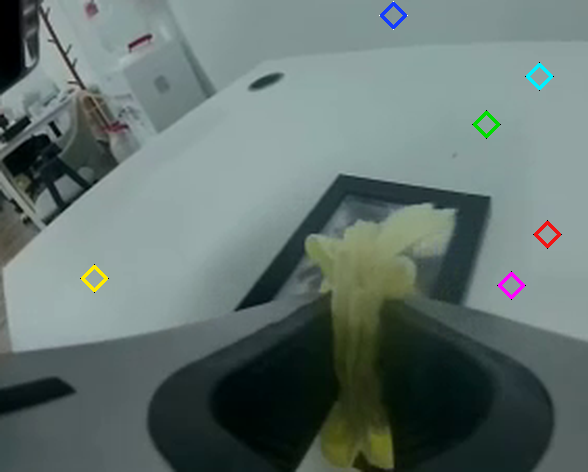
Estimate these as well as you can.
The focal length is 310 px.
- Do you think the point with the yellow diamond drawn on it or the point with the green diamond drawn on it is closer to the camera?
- The point with the green diamond drawn on it.
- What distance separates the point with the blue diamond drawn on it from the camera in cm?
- Approx. 59.2 centimetres.
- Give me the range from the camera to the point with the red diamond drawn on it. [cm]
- Approx. 15.3 centimetres.
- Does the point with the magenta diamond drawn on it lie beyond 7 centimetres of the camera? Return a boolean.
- True
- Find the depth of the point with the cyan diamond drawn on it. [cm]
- Approx. 23.8 centimetres.
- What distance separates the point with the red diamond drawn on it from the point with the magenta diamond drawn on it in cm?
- Approx. 4.1 centimetres.
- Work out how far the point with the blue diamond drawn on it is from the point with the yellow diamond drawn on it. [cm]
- Approx. 75.2 centimetres.
